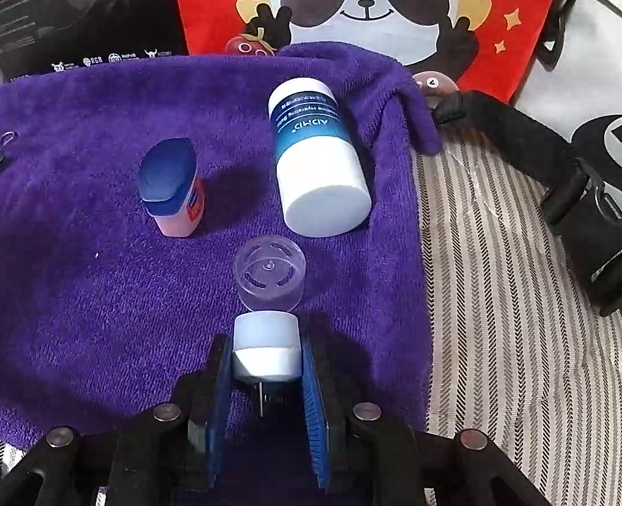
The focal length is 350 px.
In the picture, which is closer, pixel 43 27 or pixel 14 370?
pixel 14 370

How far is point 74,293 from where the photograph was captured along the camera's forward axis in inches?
5.16

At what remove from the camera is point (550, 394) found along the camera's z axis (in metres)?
0.126

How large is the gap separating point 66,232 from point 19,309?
0.155 ft

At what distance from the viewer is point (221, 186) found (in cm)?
16.5

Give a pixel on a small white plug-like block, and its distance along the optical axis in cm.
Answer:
(264, 344), 10.6 cm

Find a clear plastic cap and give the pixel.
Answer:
[270, 271]

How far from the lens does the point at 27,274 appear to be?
0.437 feet

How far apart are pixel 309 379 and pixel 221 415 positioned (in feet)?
0.090

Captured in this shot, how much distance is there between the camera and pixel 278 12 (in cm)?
16.6

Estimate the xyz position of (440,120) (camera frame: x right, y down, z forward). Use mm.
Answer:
(77, -76, 185)

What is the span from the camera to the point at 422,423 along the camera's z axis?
3.51 inches

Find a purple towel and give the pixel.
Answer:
(77, 279)

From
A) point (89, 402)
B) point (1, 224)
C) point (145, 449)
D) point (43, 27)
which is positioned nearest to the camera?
point (145, 449)

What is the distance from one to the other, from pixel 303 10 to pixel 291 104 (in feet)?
0.228

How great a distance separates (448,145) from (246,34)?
0.461 feet

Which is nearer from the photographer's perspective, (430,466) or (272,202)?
(430,466)

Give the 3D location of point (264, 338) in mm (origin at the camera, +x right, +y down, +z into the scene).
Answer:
(-14, 27, 107)

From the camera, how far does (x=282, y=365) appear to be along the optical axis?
10.5 centimetres

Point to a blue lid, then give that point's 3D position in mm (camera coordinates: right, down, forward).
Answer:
[171,186], at (-52, -25, 123)

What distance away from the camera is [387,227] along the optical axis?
0.420 ft
